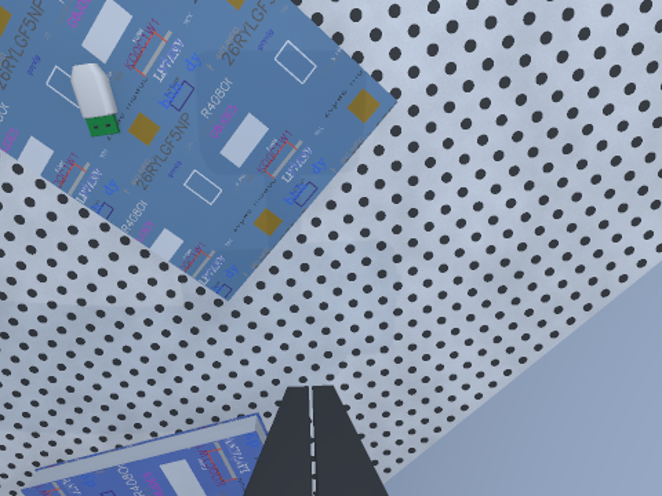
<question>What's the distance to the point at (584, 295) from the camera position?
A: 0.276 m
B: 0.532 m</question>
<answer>A</answer>
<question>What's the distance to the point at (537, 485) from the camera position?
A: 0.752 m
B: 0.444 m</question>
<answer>B</answer>
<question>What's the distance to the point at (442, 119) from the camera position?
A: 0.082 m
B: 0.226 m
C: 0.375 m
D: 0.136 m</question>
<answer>B</answer>
